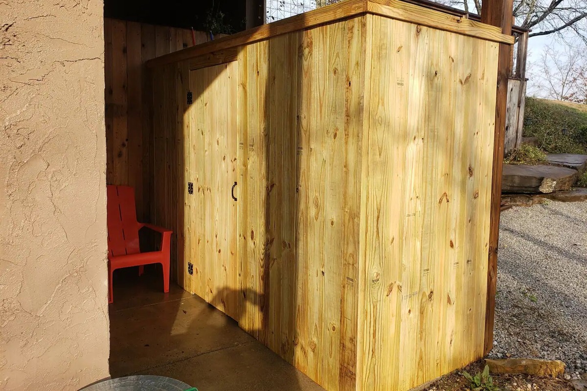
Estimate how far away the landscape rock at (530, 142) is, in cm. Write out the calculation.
Edges: (521, 140), (538, 142)
Actual size ~ 29.7 cm
Size in pixels = sqrt((538 - 521)**2 + (142 - 140)**2) = 17 px
Focal length ~ 510 px
Distance from the camera = focal length * actual size / size in pixels = 510 * 29.7 / 17 = 891.0 cm
